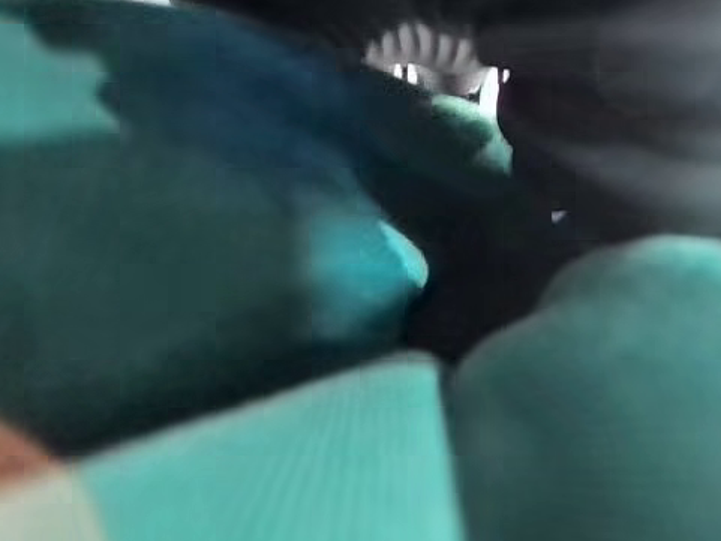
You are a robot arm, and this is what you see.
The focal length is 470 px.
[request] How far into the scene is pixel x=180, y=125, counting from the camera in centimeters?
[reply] 7.1 centimetres
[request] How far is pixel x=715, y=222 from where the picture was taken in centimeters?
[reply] 5.7 centimetres
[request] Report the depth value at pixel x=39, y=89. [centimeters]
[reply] 6.7 centimetres
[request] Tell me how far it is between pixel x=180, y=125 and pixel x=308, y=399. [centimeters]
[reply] 4.8 centimetres
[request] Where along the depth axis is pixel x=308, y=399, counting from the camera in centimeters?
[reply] 4.3 centimetres
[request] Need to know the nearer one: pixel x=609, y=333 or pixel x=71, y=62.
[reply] Pixel x=609, y=333
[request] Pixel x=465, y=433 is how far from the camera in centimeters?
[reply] 4.3 centimetres
